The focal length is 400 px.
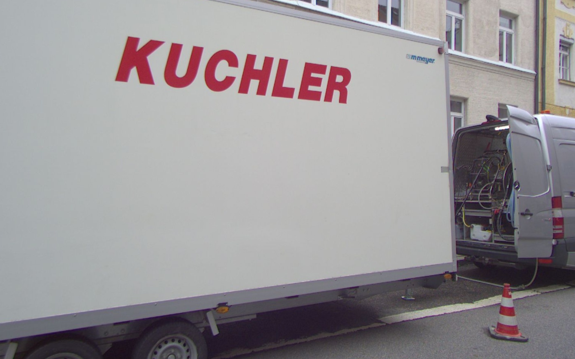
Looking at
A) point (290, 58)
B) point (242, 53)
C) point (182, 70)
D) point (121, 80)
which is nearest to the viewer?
point (121, 80)

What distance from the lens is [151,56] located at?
280 cm

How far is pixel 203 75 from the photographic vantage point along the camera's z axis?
9.75ft

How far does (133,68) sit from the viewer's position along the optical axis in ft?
9.00

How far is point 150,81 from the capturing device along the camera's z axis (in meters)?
2.79

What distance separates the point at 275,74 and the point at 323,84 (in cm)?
45

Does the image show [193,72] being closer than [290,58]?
Yes

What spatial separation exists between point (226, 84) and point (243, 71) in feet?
0.58

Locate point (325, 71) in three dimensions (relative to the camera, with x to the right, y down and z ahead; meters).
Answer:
(0.32, -0.91, 3.50)

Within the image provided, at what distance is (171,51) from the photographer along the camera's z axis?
288cm

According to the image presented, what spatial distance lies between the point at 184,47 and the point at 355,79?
1550 mm

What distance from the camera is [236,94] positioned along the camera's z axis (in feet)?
10.2

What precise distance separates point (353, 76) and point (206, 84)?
1.39m

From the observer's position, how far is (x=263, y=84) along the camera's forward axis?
3180mm

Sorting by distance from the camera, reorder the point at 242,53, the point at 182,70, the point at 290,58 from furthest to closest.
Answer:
the point at 290,58 → the point at 242,53 → the point at 182,70

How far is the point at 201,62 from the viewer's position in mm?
2961

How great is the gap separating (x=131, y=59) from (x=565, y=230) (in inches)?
243

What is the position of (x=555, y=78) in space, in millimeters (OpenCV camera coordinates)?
(11720, -4286, 17775)

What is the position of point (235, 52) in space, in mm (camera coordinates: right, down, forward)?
(-410, -950, 3094)

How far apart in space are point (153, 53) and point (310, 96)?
130 cm

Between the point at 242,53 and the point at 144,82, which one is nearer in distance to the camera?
the point at 144,82

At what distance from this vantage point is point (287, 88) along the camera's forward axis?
131 inches
